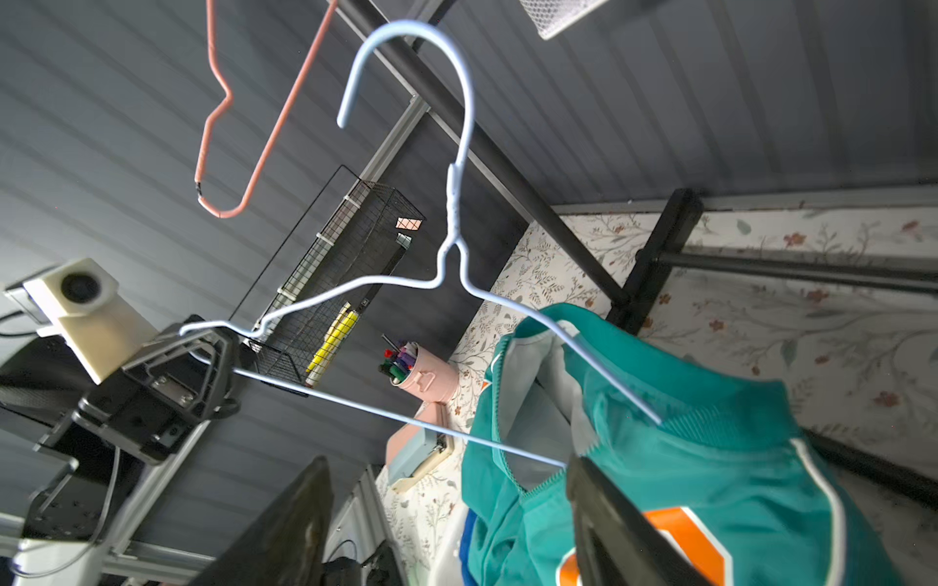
Given the gripper's current pointing direction, how far ahead of the fingertips is the teal jacket?
Options: 11 cm | 6 cm
6 cm
For alignment with the teal jacket, would you move the gripper left or right?
Options: left | right
right
On the wrist camera, does the arm need to shift up or down to be pointed dead at the teal jacket?
Options: up | down
down
